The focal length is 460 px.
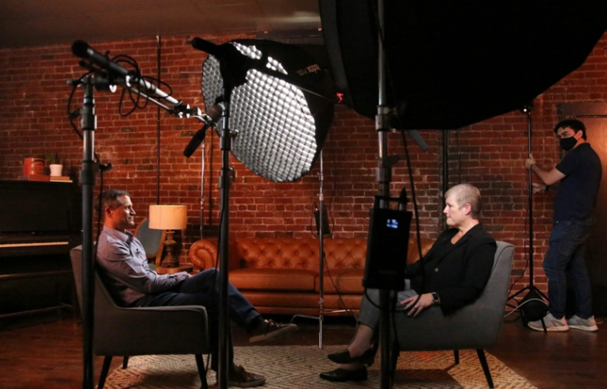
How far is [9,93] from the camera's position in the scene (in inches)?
208

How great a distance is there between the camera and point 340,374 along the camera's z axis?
2428 mm

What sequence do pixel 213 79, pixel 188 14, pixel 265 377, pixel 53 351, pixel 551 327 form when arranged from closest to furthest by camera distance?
pixel 213 79 < pixel 265 377 < pixel 53 351 < pixel 551 327 < pixel 188 14

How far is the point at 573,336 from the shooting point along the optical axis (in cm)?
348

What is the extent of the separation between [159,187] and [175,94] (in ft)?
3.29

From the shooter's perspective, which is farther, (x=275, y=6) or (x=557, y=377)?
(x=275, y=6)

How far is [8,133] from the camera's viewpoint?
5.28 metres

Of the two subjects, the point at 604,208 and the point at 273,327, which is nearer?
the point at 273,327

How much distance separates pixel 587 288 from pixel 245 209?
3.16 metres

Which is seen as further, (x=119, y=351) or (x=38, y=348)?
(x=38, y=348)

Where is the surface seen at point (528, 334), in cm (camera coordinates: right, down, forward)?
(173, 107, 356)

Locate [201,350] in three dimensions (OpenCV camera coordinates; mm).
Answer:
(-469, 717, 2130)

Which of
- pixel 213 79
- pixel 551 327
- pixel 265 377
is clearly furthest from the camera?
pixel 551 327

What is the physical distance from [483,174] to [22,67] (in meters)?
5.17

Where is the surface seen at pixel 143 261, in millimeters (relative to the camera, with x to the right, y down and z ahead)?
(-909, 381, 2625)

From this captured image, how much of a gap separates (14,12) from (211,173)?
236cm

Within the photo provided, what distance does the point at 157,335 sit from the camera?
2.10 m

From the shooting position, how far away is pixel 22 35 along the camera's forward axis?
4941 mm

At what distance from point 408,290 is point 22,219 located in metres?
3.51

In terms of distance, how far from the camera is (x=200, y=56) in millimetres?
4953

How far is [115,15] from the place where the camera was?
446 cm

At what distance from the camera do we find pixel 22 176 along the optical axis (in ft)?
15.4

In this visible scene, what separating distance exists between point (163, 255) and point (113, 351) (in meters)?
2.71
